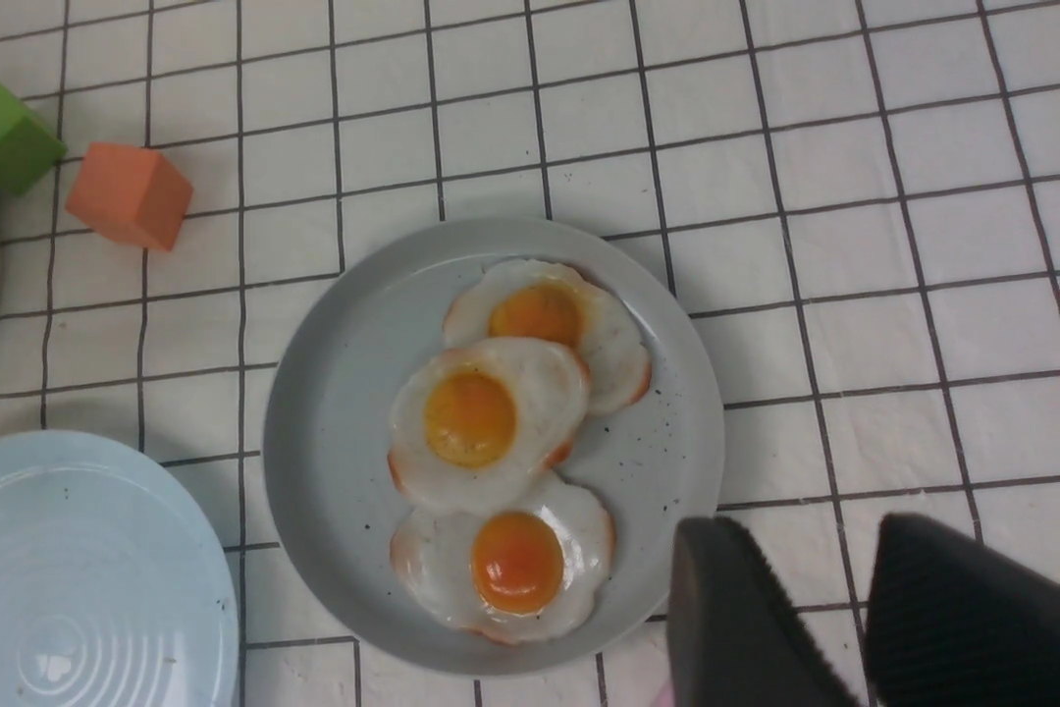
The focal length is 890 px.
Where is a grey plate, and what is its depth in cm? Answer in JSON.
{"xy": [648, 458], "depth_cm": 35.8}
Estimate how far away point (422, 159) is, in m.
0.41
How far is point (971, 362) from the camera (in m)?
0.35
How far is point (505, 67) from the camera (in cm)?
42.0
